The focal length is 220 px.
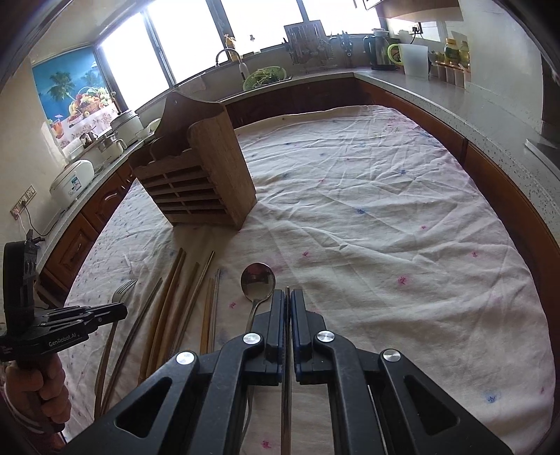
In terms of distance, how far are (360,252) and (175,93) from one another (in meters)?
0.29

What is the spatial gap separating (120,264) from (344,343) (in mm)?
380

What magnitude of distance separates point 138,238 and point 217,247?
0.20 m

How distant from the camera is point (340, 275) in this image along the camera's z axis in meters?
0.18

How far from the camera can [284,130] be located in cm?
44.9

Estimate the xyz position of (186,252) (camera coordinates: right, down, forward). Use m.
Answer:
(-0.129, 0.016, 0.263)

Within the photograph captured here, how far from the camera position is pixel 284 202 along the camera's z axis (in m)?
0.28

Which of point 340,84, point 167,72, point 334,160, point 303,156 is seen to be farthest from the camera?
point 167,72

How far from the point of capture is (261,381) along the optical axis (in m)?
0.07

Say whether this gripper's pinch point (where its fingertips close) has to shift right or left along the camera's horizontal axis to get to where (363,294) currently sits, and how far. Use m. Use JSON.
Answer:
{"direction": "right", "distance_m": 0.064}

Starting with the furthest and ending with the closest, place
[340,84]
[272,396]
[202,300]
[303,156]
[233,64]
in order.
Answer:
[233,64] > [340,84] > [303,156] > [202,300] > [272,396]

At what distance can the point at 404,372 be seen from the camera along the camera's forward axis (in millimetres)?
56

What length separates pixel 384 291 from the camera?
0.533 feet

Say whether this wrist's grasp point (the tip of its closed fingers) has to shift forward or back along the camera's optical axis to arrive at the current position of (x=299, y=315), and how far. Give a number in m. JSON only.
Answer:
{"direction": "back", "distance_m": 0.033}

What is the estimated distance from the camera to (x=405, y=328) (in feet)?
0.44

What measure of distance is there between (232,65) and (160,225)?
63.40 inches

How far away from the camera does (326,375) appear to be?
0.219 ft

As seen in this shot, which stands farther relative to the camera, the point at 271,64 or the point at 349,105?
the point at 271,64

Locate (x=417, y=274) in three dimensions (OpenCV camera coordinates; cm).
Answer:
(11.6, 3.0, 16.0)

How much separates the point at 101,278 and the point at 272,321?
0.39 meters

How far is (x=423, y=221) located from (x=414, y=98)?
42.3 cm

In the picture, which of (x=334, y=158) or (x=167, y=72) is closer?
(x=334, y=158)

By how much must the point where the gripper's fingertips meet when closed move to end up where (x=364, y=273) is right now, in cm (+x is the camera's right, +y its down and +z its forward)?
(6.9, -0.7, 5.0)

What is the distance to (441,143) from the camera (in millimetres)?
343

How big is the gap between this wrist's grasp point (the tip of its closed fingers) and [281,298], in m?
0.02

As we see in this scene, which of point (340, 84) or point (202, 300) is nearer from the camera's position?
point (202, 300)

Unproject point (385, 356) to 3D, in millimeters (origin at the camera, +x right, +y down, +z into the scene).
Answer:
(37, 43, 65)
